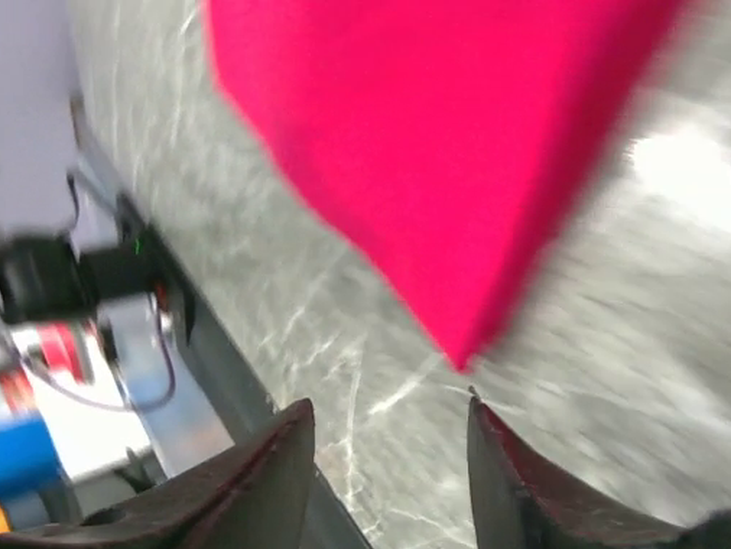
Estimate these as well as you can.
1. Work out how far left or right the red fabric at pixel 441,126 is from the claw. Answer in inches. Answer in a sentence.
It's 0.6 in to the right.
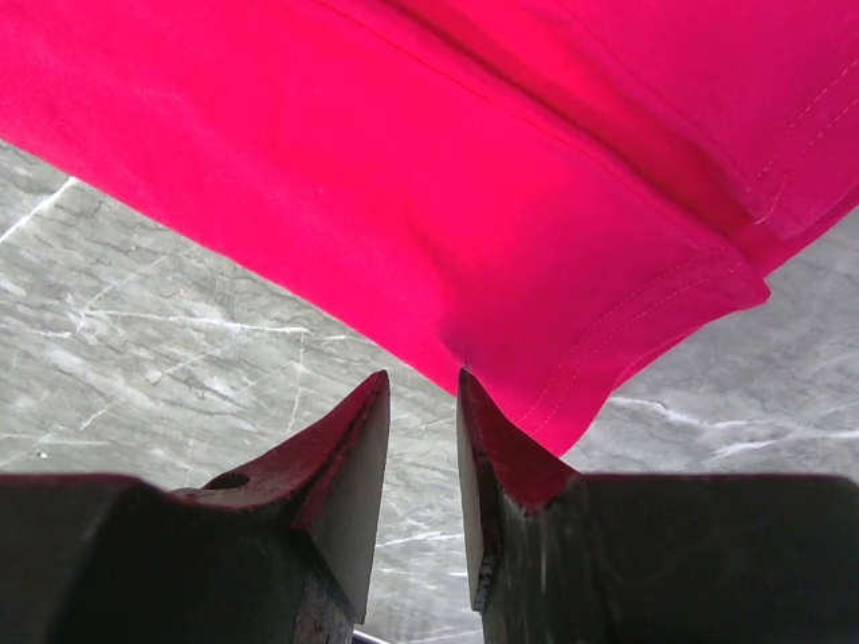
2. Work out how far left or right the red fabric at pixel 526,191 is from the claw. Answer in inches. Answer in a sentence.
It's 1.1 in to the right.
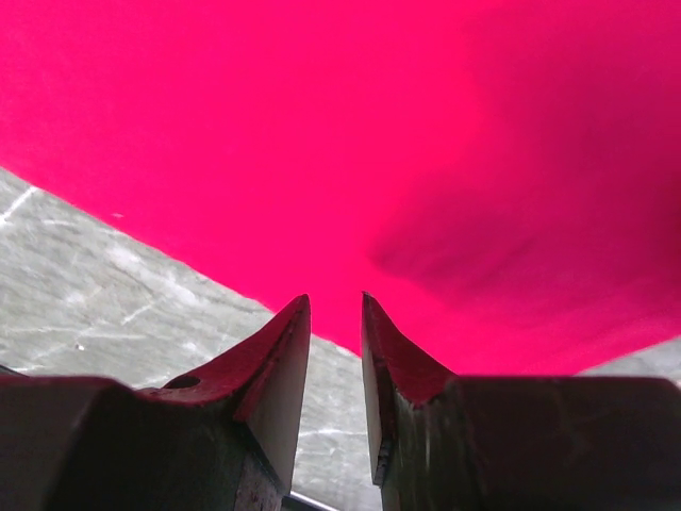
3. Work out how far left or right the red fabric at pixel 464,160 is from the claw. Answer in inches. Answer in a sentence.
It's 1.8 in to the right.
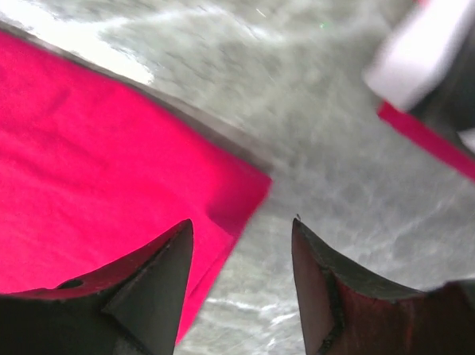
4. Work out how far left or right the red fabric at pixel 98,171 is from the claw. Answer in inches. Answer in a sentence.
It's 3.1 in to the left.
